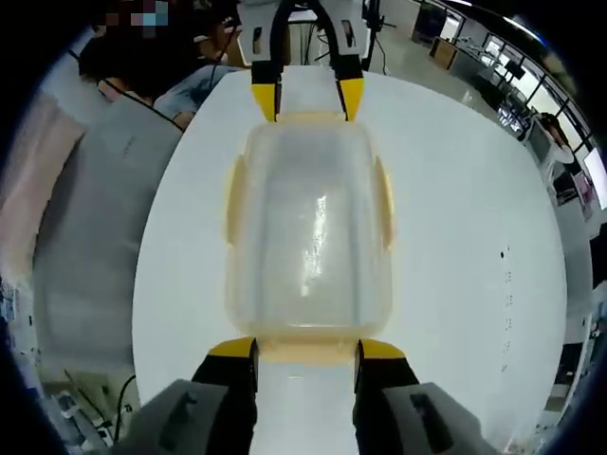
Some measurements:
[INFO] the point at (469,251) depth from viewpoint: 224mm.
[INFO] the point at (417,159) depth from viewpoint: 270mm.
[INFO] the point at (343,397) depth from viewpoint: 174mm.
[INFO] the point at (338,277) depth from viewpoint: 198mm.
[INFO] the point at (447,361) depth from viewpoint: 180mm.
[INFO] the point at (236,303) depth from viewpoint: 198mm.
